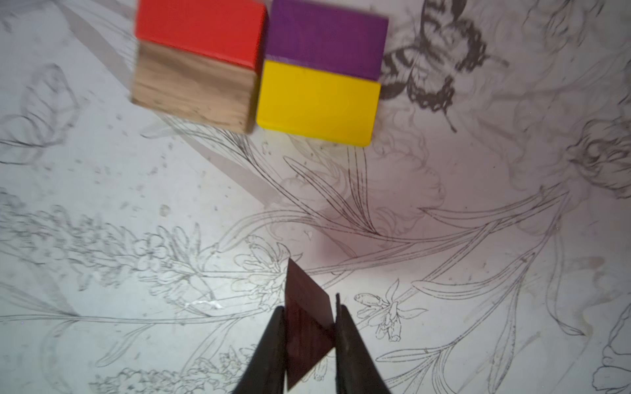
the yellow block at (312, 103) actual length:
60 mm.
measured distance the yellow block at (312, 103) to the red block at (215, 29):
58 mm.
true length of the plain-wood block at (194, 86):
61 mm.
